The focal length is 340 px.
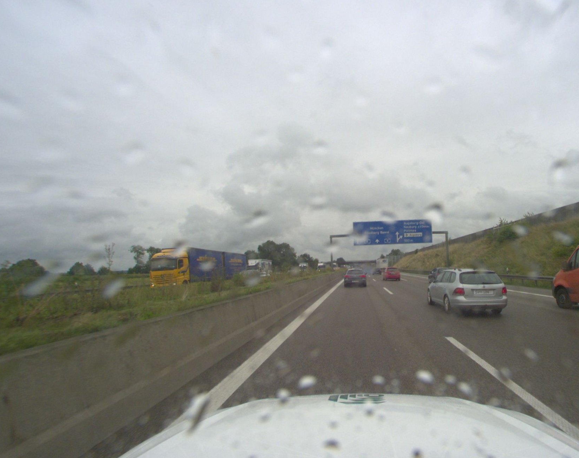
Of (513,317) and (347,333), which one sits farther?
(513,317)

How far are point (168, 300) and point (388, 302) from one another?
29.5 feet

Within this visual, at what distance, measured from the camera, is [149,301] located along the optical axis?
778 centimetres

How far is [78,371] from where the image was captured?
3276 mm

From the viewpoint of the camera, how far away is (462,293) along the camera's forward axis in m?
8.43

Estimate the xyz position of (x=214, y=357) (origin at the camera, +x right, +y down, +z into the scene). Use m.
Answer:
(-1.16, 2.05, 5.63)

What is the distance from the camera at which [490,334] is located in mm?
6652

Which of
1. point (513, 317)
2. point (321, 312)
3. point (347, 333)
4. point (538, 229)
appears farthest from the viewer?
point (538, 229)

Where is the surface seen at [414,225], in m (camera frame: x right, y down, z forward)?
(22.46, -0.73, 58.16)

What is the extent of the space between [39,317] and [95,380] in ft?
7.80

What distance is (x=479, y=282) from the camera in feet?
26.9

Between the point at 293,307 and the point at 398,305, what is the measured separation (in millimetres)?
4142

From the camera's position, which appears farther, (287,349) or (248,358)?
(287,349)

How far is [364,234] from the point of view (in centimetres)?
5988

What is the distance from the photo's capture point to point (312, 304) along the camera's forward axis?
13.9m

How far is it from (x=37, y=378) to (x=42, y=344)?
0.53m

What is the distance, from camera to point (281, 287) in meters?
11.3

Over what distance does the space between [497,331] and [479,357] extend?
8.57ft

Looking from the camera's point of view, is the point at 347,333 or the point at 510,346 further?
the point at 347,333

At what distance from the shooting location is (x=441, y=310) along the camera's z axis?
35.1ft

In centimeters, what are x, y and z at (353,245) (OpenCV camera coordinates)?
(1173, 289, 5970)

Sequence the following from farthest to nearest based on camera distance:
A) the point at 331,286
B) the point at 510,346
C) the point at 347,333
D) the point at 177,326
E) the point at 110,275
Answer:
the point at 331,286
the point at 347,333
the point at 110,275
the point at 510,346
the point at 177,326

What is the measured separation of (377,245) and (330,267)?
40.5 feet
